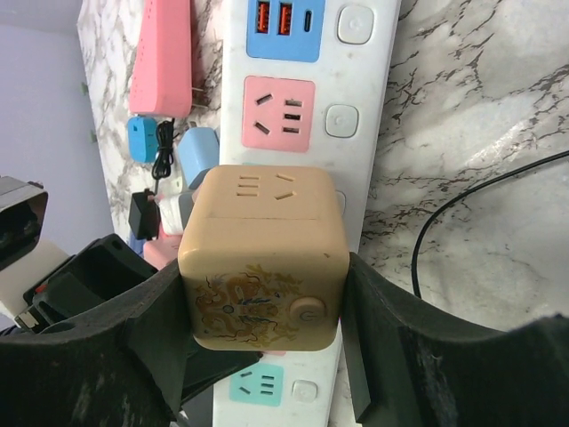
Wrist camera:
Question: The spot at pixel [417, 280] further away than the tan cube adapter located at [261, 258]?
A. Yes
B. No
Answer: A. Yes

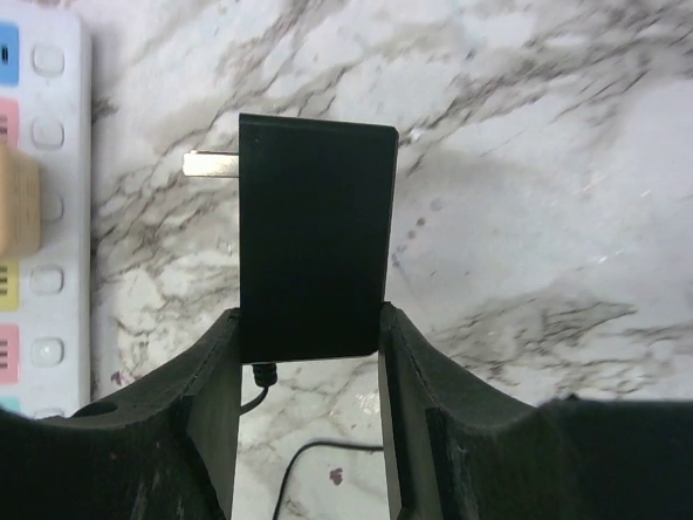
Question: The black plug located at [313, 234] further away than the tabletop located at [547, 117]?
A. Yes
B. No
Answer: B. No

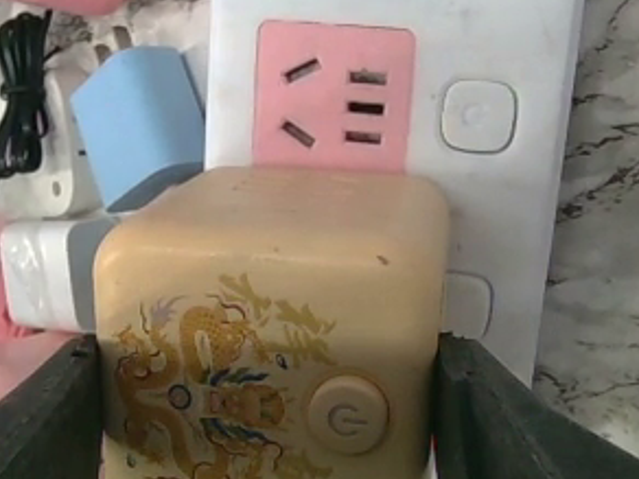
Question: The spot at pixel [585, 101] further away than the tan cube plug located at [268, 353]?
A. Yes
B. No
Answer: A. Yes

